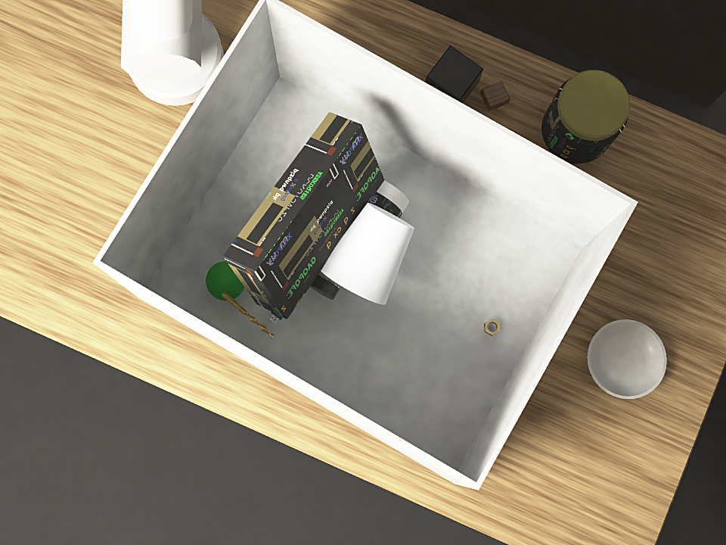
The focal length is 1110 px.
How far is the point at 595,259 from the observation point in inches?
41.13

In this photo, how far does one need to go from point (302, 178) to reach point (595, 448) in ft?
1.442

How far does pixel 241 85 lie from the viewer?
112.7 cm

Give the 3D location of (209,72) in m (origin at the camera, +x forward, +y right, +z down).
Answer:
(1.225, -0.169, -0.221)

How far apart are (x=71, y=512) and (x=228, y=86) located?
3.552 ft

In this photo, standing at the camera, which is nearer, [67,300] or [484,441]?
[484,441]

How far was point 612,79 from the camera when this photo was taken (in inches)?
45.76

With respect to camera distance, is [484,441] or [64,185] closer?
[484,441]

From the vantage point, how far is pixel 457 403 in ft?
3.939

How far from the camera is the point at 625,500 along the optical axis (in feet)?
3.901

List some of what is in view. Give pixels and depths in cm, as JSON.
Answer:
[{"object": "box", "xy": [305, 215], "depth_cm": 105.4}, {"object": "cup", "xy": [370, 253], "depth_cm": 109.4}]

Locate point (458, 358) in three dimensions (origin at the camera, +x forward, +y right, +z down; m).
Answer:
(1.209, 0.104, 0.094)

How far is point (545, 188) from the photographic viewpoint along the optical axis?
1.111 m

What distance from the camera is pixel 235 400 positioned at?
1.201 metres

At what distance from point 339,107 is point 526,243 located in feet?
0.846

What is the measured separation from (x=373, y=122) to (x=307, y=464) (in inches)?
34.33

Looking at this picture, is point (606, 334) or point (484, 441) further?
point (606, 334)

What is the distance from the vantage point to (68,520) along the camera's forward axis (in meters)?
1.908
